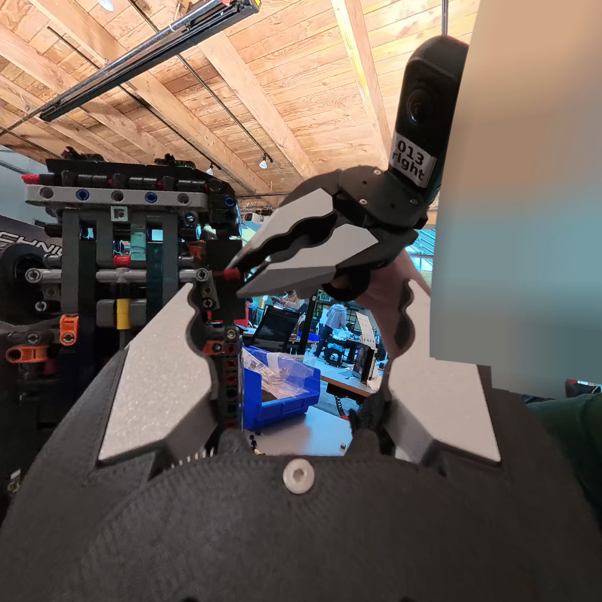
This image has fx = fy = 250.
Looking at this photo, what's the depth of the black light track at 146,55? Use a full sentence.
The distance from the camera to the black light track at 146,55 is 225.1 centimeters.
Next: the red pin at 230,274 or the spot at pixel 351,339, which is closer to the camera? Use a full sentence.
Comparing the red pin at 230,274 and the spot at pixel 351,339, the smaller distance from the camera belongs to the red pin at 230,274.
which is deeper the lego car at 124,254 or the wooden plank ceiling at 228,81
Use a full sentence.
Measured from the camera, the farther of the lego car at 124,254 and the wooden plank ceiling at 228,81 is the wooden plank ceiling.
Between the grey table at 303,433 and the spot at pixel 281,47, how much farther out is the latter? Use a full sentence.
In this image, the spot at pixel 281,47 is behind the grey table at 303,433 by roughly 189.8 centimeters.
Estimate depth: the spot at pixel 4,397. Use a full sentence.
The spot at pixel 4,397 lies at roughly 10.8 centimeters from the camera.
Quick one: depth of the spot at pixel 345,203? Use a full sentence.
From the lens, the spot at pixel 345,203 is about 19.6 centimeters away.
